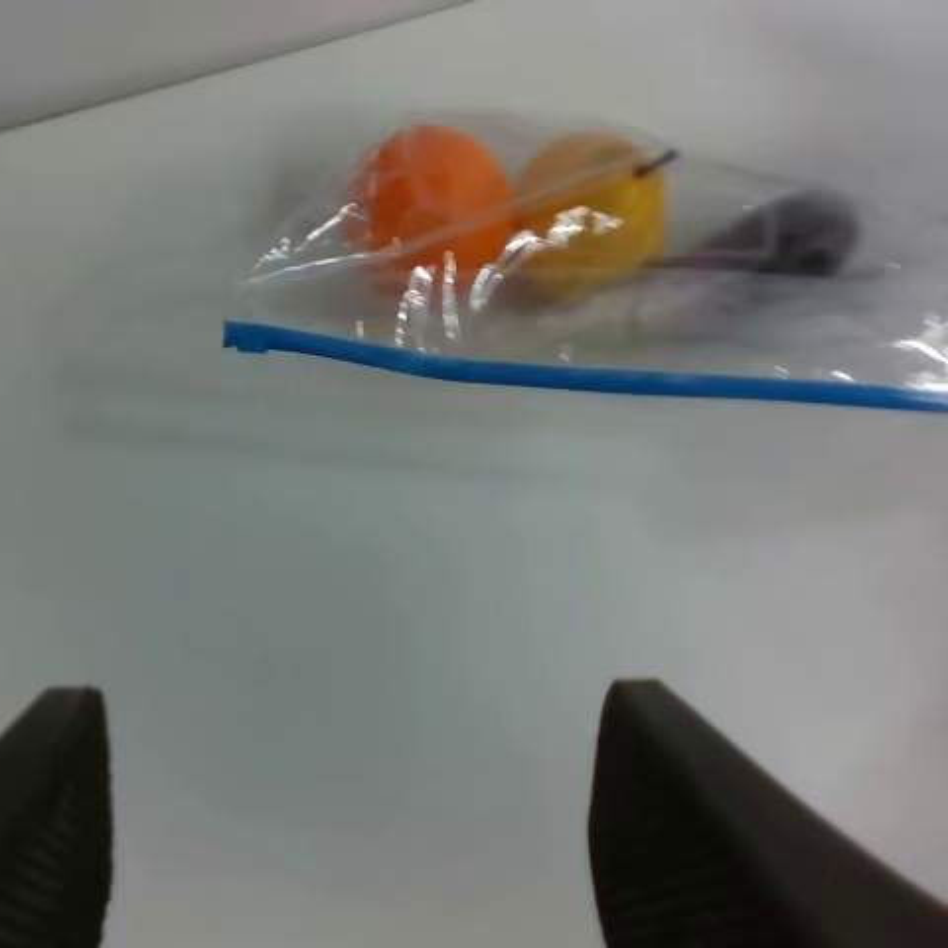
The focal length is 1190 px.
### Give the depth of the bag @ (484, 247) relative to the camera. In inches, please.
The bag @ (484, 247) sits about 20.9in away.

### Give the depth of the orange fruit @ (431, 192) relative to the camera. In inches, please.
The orange fruit @ (431, 192) sits about 20.3in away.

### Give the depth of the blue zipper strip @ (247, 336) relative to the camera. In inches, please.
The blue zipper strip @ (247, 336) sits about 17.1in away.

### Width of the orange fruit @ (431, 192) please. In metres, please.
About 0.059m, judging by the image.

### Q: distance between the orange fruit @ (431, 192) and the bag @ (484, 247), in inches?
Just about 1.4in.

